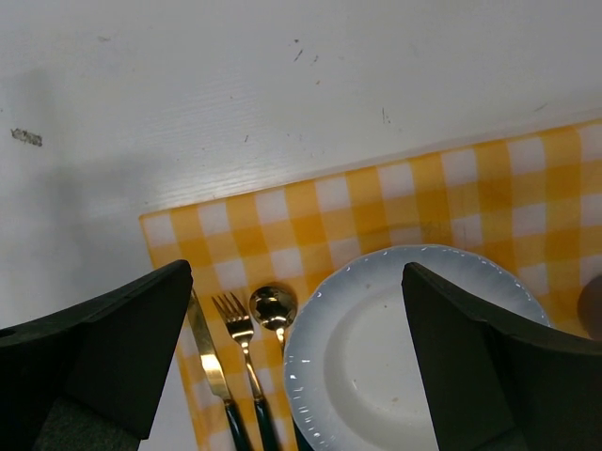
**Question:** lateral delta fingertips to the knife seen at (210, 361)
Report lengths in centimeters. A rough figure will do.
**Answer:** Left: 8 centimeters.

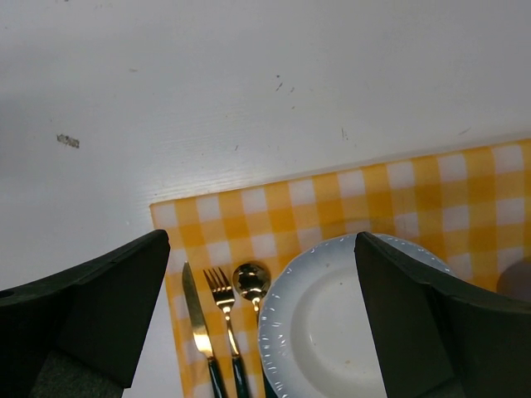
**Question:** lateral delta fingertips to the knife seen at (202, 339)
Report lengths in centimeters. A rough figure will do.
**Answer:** Left: 7 centimeters.

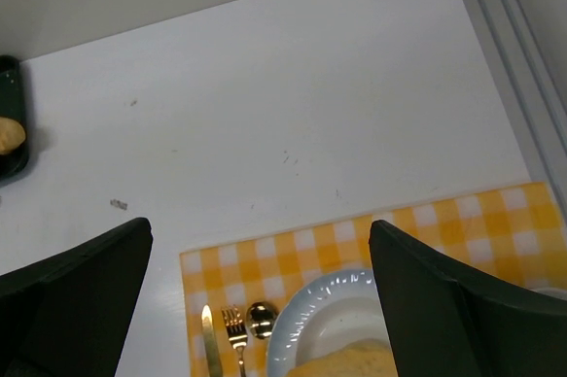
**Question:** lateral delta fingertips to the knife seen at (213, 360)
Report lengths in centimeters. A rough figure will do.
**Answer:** Left: 7 centimeters.

